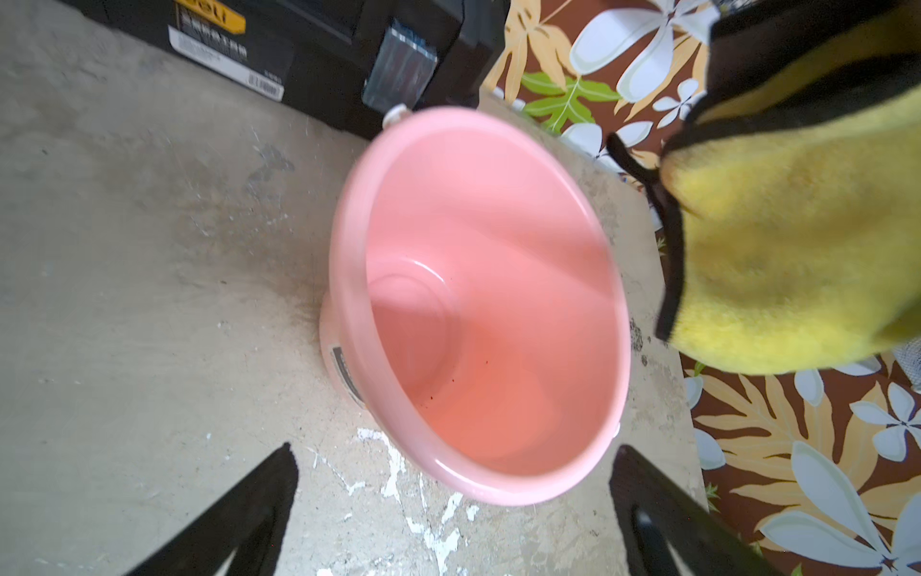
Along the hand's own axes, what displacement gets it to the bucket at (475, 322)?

right by 0.018 m, down by 0.094 m, forward by 0.214 m

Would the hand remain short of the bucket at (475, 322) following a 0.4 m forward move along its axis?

nope

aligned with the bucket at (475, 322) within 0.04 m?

nope

